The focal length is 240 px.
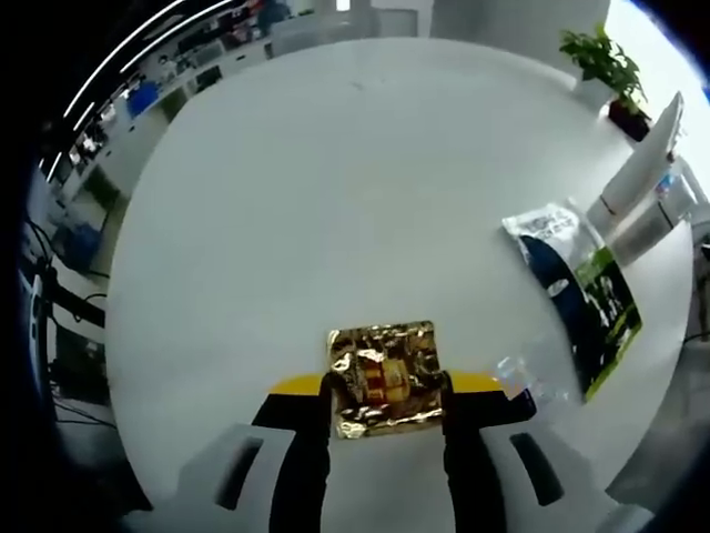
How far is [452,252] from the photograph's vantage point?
0.153 metres

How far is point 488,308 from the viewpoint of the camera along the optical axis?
0.137 m

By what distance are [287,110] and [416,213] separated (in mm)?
254

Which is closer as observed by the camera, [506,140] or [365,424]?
[365,424]

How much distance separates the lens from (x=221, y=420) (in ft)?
0.355

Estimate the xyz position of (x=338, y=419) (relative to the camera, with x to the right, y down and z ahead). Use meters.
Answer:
(-0.022, 0.082, 0.112)

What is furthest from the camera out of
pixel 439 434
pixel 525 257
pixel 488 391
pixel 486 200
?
pixel 486 200

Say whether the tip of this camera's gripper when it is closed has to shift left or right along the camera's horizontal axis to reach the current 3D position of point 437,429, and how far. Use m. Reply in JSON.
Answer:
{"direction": "right", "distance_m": 0.036}

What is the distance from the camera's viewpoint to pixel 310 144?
0.685 ft

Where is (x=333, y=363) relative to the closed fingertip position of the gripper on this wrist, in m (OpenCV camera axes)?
(-0.023, 0.001, 0.001)

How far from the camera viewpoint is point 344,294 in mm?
143

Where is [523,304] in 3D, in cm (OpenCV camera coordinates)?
(9.8, 2.1, 13.6)

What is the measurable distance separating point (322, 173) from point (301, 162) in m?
0.031

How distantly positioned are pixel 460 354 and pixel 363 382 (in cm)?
5.8

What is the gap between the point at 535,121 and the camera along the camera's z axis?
9.81 inches

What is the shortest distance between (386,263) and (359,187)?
7.2 cm

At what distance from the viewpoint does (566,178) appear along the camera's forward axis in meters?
0.193

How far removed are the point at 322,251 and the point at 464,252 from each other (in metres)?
0.097

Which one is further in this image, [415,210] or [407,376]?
[415,210]

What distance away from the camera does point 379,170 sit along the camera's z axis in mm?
187

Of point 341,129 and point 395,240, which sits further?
point 341,129

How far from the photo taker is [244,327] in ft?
0.444

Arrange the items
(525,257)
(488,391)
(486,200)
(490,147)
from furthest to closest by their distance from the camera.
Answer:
(490,147) → (486,200) → (525,257) → (488,391)

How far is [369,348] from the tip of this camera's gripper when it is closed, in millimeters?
9

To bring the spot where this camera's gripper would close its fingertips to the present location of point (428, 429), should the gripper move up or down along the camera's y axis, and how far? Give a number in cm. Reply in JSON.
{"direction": "down", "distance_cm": 3.7}

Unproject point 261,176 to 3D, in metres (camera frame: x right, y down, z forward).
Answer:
(-0.113, -0.094, 0.193)

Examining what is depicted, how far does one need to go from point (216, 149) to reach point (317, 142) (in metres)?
0.159
